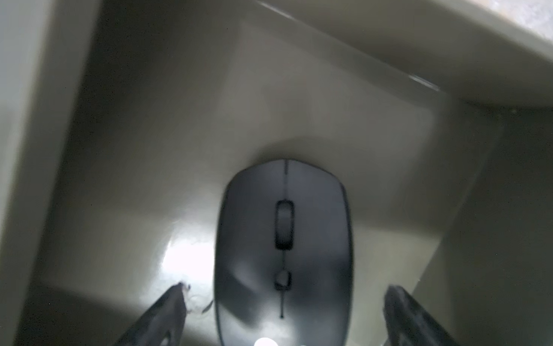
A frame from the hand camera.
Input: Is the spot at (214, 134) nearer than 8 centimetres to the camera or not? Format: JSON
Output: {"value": false}
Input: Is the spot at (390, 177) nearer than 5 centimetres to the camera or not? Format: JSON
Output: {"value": false}
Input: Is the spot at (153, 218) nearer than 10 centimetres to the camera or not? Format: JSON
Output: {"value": false}
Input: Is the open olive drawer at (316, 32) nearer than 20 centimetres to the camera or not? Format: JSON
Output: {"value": true}
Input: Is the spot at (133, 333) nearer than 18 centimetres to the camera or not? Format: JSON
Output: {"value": true}
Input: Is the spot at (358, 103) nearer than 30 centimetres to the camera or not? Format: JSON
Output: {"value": true}
